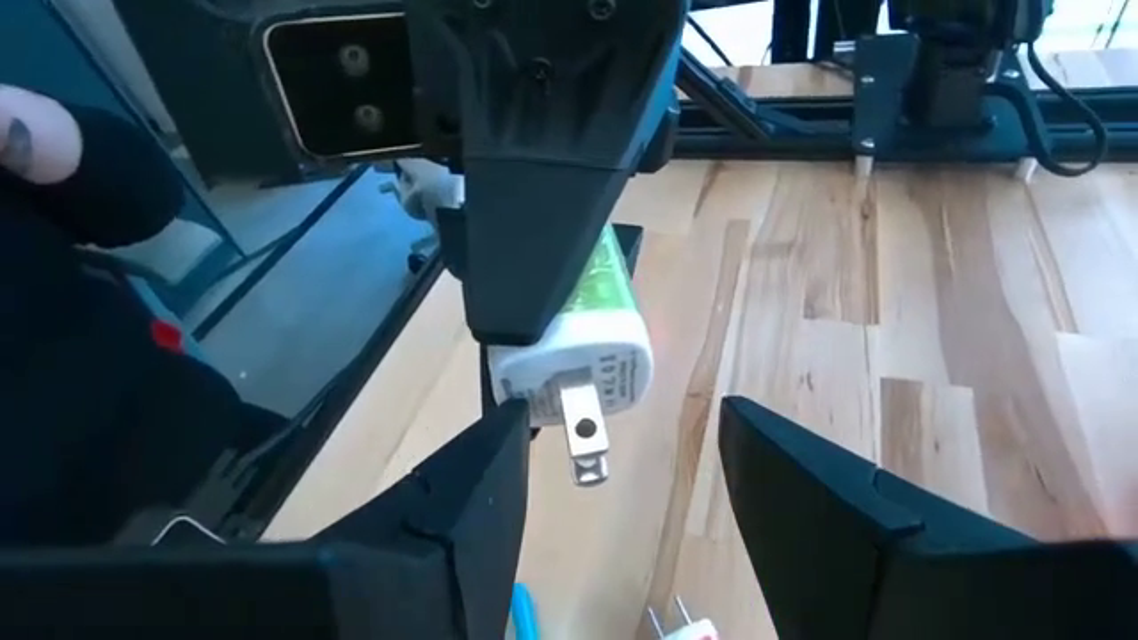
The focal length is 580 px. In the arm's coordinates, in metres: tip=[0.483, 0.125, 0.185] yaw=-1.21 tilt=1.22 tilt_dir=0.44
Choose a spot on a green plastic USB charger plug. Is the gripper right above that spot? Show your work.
Green plastic USB charger plug: at (578, 338)
Where the gripper would land: (635, 415)
Gap right in the picture ≈ -0.007 m
Gap up in the picture ≈ 0.004 m
Picture right, in the arm's axes = (cos(yaw), sin(yaw)) = (cos(-1.21), sin(-1.21)) = (0.353, -0.936)
Picture up, in the arm's axes = (-sin(yaw), cos(yaw)) = (0.936, 0.353)
Move = gap right * picture right + gap up * picture up = -0.007 * (0.353, -0.936) + 0.004 * (0.936, 0.353) = (0.001, 0.008) m
Goal = tip + move = (0.483, 0.125) + (0.001, 0.008) = (0.484, 0.133) m
Length of the move = sqrt(0.001^2 + 0.008^2) = 0.008 m
Lined up (within 0.02 m)? 0.008 < 0.02, so yes
